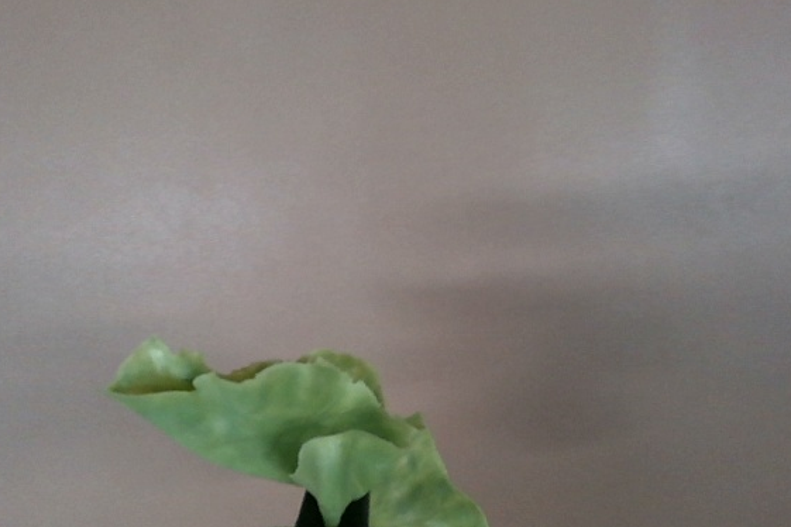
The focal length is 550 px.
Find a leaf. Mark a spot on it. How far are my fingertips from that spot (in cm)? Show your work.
Where the fingertips would meet: pixel (338, 523), depth ≈ 16.4 cm
Leaf: pixel (296, 431), depth ≈ 13.2 cm
Ahead = object depth - fingertip depth = 13.2 - 16.4 = -3.2 cm
Right of the fingertips ≈ -0.8 cm
Down from the fingertips ≈ -3.5 cm
Distance = sqrt(ahead^2 + right^2 + down^2) = sqrt((-3.2)^2 + (-0.8)^2 + (-3.5)^2) = 4.8 cm
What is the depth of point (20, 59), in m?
0.34
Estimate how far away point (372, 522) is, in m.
0.14
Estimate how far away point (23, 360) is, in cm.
36.8
